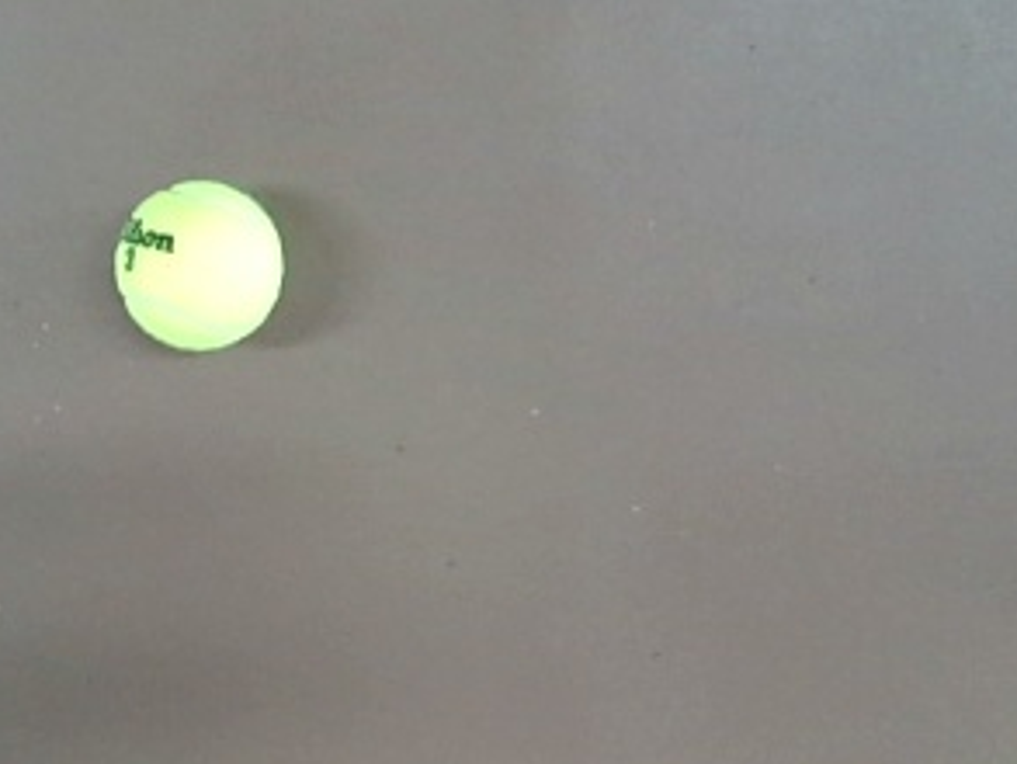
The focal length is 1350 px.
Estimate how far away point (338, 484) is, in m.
0.603
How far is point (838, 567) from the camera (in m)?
0.603
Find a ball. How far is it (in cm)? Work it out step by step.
Pixel: (203, 244)
Endpoints: (199, 182), (199, 349)
Size in pixels = 349 − 182 = 167 px
Physical size ≈ 6.6 cm
Distance = focal length × physical size ÷ size in pixels = 1350 × 6.6 ÷ 167 = 53.4 cm
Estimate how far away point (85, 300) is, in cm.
58.9
